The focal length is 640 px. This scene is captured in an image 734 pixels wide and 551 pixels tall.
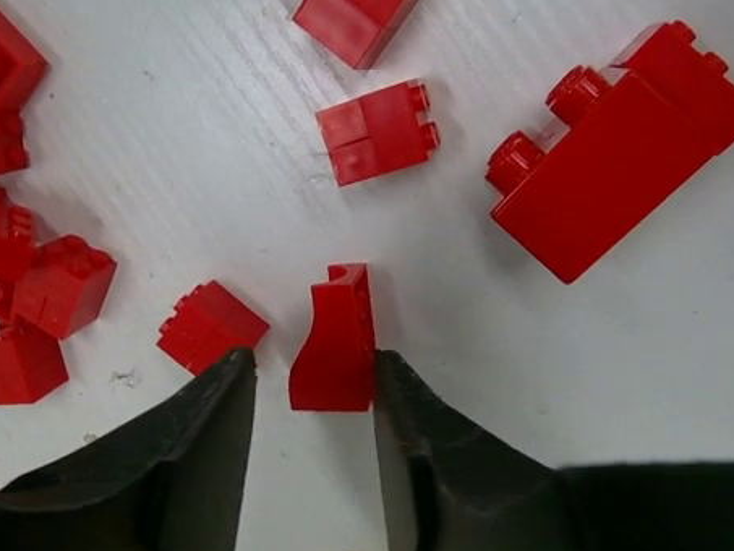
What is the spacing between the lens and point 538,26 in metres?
0.128

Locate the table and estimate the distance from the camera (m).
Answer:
(216, 91), 0.145 m

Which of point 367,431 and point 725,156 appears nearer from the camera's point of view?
point 725,156

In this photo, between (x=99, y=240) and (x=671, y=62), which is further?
(x=99, y=240)

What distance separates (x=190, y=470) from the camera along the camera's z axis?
90 millimetres

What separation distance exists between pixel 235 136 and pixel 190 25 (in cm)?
2.6

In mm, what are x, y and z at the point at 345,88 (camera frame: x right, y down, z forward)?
(-5, -41, 139)

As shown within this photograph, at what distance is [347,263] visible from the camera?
0.152 m

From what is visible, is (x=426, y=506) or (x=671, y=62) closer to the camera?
(x=426, y=506)

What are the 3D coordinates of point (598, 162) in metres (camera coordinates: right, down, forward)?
(0.037, -0.018, 0.105)

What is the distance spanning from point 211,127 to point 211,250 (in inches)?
1.19

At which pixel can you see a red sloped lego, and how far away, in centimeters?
(334, 337), 14.2 centimeters

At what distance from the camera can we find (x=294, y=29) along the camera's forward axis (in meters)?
0.137

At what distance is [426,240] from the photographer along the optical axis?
146 millimetres

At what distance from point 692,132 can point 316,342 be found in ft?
0.274

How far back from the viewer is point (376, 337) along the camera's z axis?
0.512ft

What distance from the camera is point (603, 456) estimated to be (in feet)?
0.506

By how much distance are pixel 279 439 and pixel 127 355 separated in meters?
0.049

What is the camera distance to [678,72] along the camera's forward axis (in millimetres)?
111
